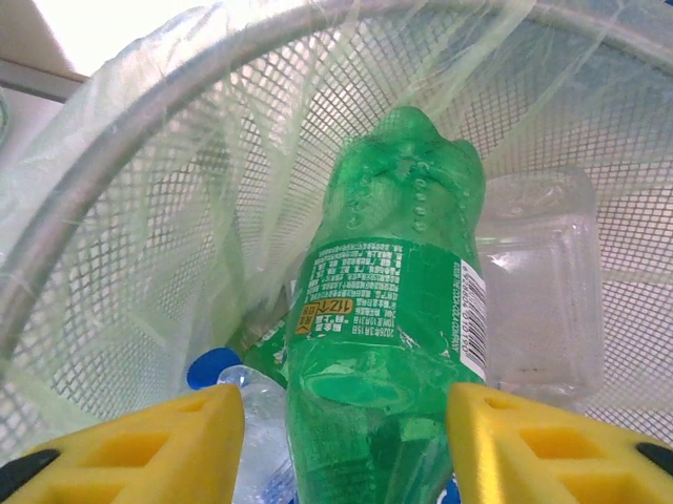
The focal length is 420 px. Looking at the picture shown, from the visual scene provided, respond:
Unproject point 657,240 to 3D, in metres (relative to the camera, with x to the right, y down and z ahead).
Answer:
(0.134, -0.004, 0.171)

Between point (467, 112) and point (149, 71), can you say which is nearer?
point (149, 71)

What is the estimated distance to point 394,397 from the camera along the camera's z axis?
92 millimetres

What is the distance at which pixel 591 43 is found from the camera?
13.4cm

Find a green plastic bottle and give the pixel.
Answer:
(394, 315)

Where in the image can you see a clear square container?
(542, 284)

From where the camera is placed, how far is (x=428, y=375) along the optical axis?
3.64 inches

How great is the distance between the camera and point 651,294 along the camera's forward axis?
0.590ft

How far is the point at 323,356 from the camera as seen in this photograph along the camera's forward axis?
0.308 feet

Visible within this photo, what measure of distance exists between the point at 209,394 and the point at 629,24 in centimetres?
16.5

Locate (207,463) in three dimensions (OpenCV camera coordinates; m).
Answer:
(-0.023, 0.038, 0.073)

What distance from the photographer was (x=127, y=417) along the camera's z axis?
0.246 ft

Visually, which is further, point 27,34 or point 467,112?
point 27,34

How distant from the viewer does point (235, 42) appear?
0.104 meters

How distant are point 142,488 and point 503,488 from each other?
0.053 m

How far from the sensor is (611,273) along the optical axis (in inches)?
7.40

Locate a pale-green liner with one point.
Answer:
(137,210)

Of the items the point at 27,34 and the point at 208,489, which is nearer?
the point at 208,489

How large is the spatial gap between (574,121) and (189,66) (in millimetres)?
138

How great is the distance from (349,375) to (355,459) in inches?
0.70
